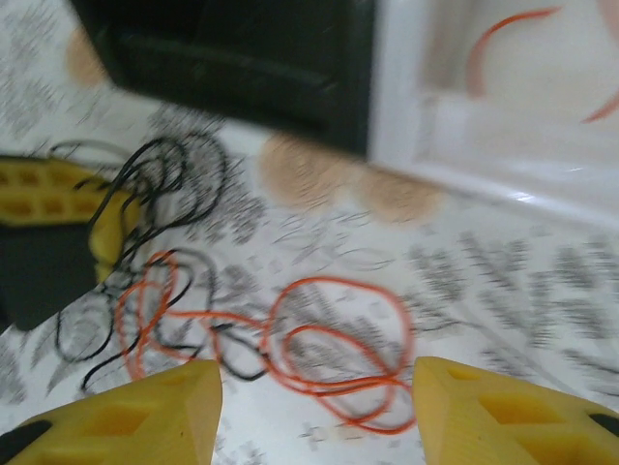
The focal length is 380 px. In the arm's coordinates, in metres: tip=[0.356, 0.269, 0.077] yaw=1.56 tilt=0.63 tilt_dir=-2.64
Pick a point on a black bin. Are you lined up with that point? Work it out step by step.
Black bin: pixel (243, 58)
Spot straight below the gripper: (366, 336)
Offset right in the picture: about -0.028 m
Offset up in the picture: about 0.095 m
Picture right, in the arm's axes = (cos(yaw), sin(yaw)) = (cos(1.56), sin(1.56)) = (0.011, 1.000)
Picture up, in the arm's axes = (-sin(yaw), cos(yaw)) = (-1.000, 0.011)
Move = offset right * picture right + offset up * picture up = -0.028 * (0.011, 1.000) + 0.095 * (-1.000, 0.011) = (-0.095, -0.027) m
New position = tip + move = (0.356, 0.269) + (-0.095, -0.027) = (0.261, 0.242) m
Length of the move = sqrt((-0.095)^2 + (-0.027)^2) = 0.099 m
Lined up (within 0.02 m)? 0.099 >= 0.02, so no
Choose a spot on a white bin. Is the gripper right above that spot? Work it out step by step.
White bin: pixel (464, 126)
Spot straight below the gripper: (366, 336)
Offset right in the picture: about 0.038 m
Offset up in the picture: about 0.063 m
Picture right, in the arm's axes = (cos(yaw), sin(yaw)) = (cos(1.56), sin(1.56)) = (0.011, 1.000)
Picture up, in the arm's axes = (-sin(yaw), cos(yaw)) = (-1.000, 0.011)
Move = offset right * picture right + offset up * picture up = 0.038 * (0.011, 1.000) + 0.063 * (-1.000, 0.011) = (-0.063, 0.039) m
New position = tip + move = (0.356, 0.269) + (-0.063, 0.039) = (0.293, 0.308) m
Length of the move = sqrt((-0.063)^2 + 0.039^2) = 0.074 m
Lined up (within 0.02 m)? 0.074 >= 0.02, so no
